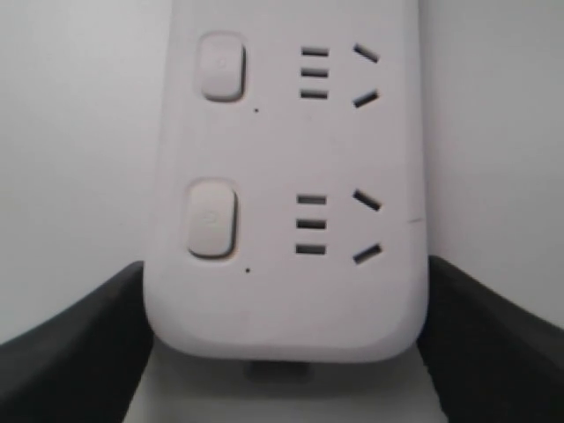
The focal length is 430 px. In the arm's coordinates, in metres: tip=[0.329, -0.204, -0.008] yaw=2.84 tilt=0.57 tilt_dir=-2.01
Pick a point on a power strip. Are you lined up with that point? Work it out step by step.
Power strip: pixel (288, 250)
Going straight down, the gripper lands at: (286, 307)
Gap right in the picture ≈ -0.001 m
Gap up in the picture ≈ 0.014 m
Picture right, in the arm's axes = (cos(yaw), sin(yaw)) = (cos(2.84), sin(2.84)) = (-0.955, 0.297)
Picture up, in the arm's axes = (-sin(yaw), cos(yaw)) = (-0.297, -0.955)
Move = gap right · picture right + gap up · picture up = -0.001 · (-0.955, 0.297) + 0.014 · (-0.297, -0.955) = (-0.003, -0.014) m
New position = tip + move = (0.329, -0.204) + (-0.003, -0.014) = (0.326, -0.218) m
Length of the move = √((-0.003)² + (-0.014)²) = 0.014 m
Lined up (within 0.02 m)? 0.014 < 0.02, so yes
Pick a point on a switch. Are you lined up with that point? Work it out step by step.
Switch: pixel (222, 50)
Going straight down, the gripper lands at: (286, 307)
Gap right in the picture ≈ -0.019 m
Gap up in the picture ≈ 0.066 m
Picture right, in the arm's axes = (cos(yaw), sin(yaw)) = (cos(2.84), sin(2.84)) = (-0.955, 0.297)
Picture up, in the arm's axes = (-sin(yaw), cos(yaw)) = (-0.297, -0.955)
Move = gap right · picture right + gap up · picture up = -0.019 · (-0.955, 0.297) + 0.066 · (-0.297, -0.955) = (-0.001, -0.069) m
New position = tip + move = (0.329, -0.204) + (-0.001, -0.069) = (0.328, -0.273) m
Length of the move = √((-0.001)² + (-0.069)²) = 0.069 m
Lined up (within 0.02 m)? 0.069 ≥ 0.02, so no
